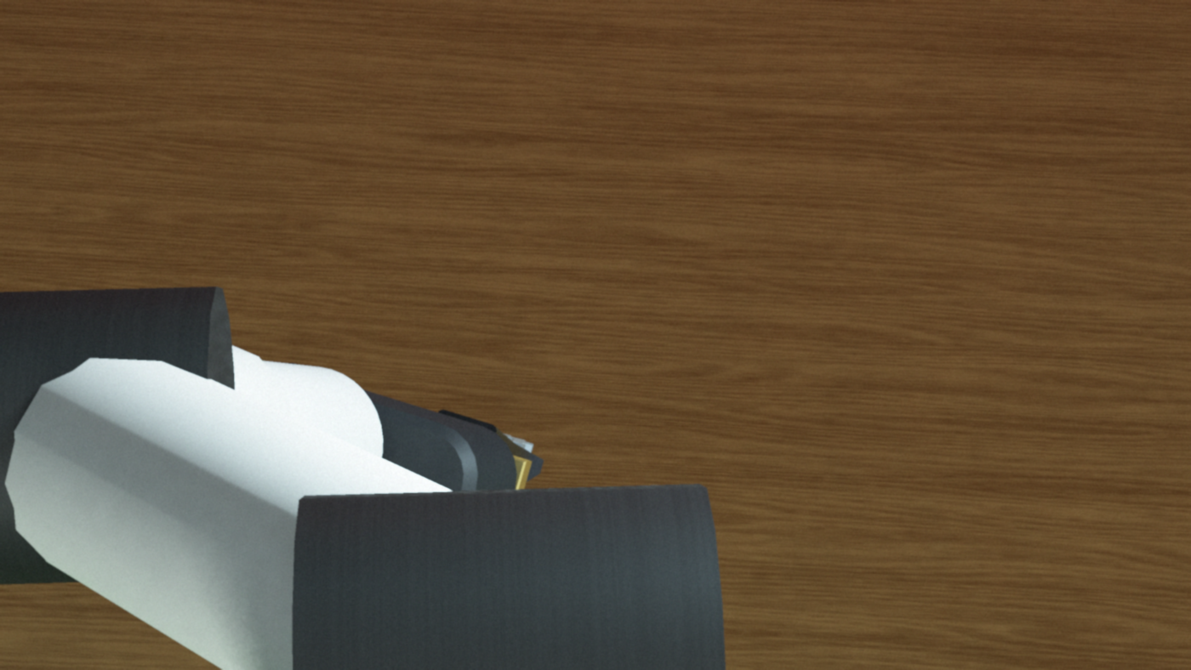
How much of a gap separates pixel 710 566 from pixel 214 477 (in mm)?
108

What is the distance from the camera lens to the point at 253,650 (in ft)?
1.49

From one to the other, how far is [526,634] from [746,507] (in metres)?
1.58

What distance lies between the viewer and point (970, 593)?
1.93 meters

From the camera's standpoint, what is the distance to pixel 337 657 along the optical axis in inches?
15.85

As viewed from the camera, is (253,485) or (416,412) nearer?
(253,485)

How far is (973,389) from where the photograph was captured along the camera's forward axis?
6.739 ft

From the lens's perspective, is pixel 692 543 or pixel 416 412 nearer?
pixel 692 543

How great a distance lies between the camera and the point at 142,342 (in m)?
0.52

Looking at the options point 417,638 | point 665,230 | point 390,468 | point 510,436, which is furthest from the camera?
point 665,230

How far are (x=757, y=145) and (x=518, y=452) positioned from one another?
148.5cm

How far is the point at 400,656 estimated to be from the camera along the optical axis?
40.3 cm

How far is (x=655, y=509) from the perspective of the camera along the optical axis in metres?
0.42

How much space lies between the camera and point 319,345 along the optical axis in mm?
2069

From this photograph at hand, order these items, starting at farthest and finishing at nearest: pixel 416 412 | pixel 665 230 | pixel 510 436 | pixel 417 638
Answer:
pixel 665 230 → pixel 510 436 → pixel 416 412 → pixel 417 638

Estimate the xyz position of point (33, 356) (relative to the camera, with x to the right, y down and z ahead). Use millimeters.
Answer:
(-117, 5, 521)

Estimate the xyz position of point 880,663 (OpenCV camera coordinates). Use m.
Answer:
(0.215, 0.248, 1.883)

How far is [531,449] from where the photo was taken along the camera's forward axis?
0.81 m

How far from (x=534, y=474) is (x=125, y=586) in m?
0.32

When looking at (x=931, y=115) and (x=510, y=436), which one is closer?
(x=510, y=436)

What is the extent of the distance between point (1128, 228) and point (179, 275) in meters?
0.82

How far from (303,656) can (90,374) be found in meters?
0.13

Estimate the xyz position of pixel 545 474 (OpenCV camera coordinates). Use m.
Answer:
(-0.040, 0.112, 1.989)
